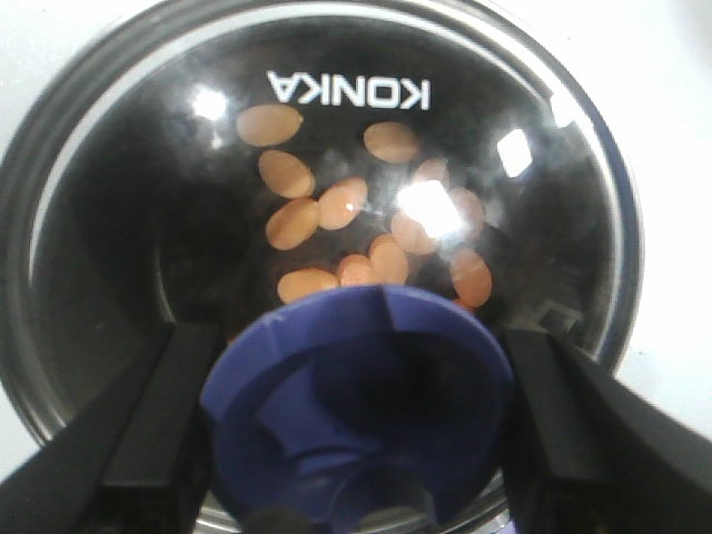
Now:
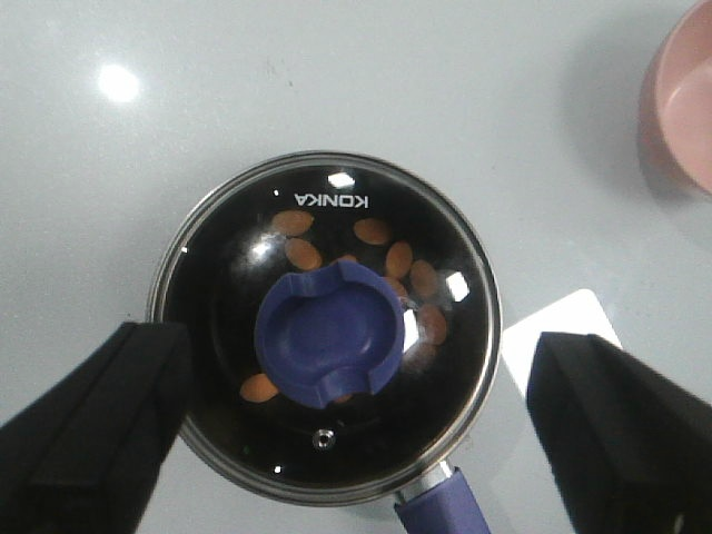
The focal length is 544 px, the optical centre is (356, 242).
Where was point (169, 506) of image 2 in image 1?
hidden
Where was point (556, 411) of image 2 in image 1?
on the gripper
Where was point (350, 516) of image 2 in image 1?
hidden
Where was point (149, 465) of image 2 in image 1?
on the gripper
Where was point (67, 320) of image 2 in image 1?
out of view
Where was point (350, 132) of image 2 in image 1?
out of view
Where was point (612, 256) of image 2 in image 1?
out of view
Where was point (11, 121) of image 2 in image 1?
out of view
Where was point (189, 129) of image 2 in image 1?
out of view
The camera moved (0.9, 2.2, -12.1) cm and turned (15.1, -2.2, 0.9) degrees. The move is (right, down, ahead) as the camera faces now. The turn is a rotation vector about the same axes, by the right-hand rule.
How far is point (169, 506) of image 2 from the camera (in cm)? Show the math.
Same point in image 1: hidden, so can't triangulate
Depth by eye ~ 34.8 cm
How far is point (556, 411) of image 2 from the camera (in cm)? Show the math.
Same point in image 1: it moves with the camera, so can't triangulate
Depth by eye ~ 9.4 cm
